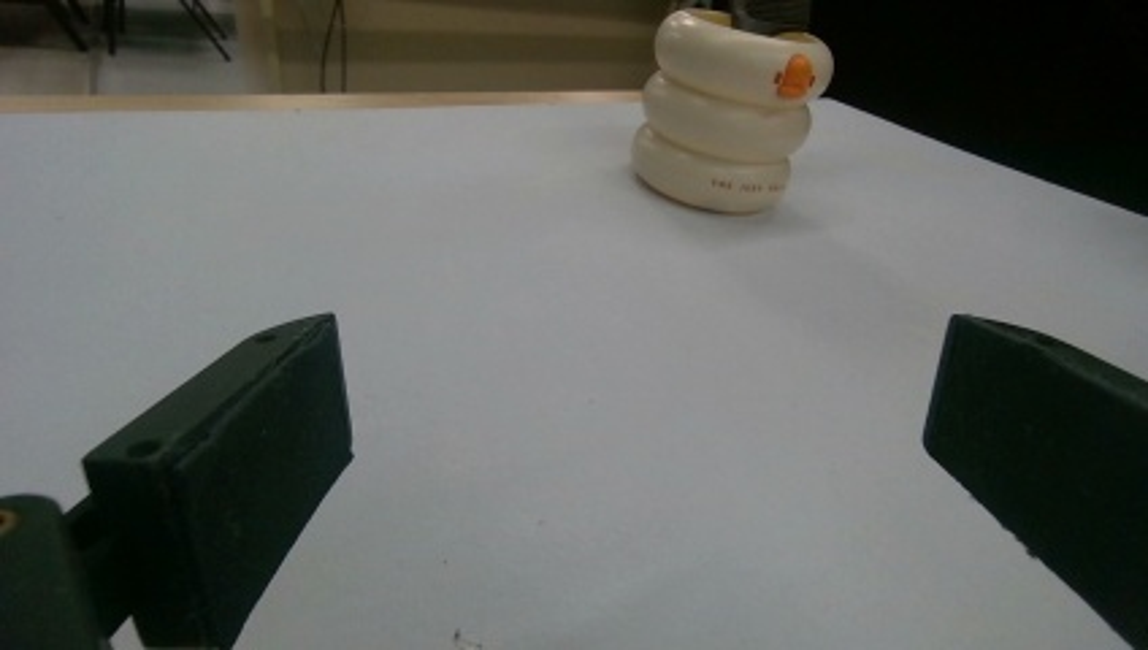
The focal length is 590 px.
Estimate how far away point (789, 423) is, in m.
0.210
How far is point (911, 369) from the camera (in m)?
0.251
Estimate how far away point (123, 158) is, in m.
0.292
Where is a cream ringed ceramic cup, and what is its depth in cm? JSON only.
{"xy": [726, 115], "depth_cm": 32.0}
